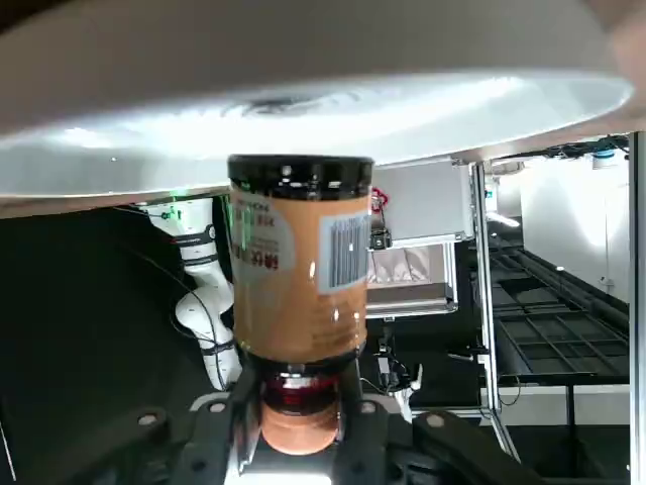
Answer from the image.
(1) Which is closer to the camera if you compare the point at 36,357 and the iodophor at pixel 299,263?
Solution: the iodophor at pixel 299,263
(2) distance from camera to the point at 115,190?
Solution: approx. 17.1 cm
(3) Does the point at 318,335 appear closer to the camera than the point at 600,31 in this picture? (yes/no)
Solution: no
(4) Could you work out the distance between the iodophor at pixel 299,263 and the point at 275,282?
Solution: approx. 0.9 cm
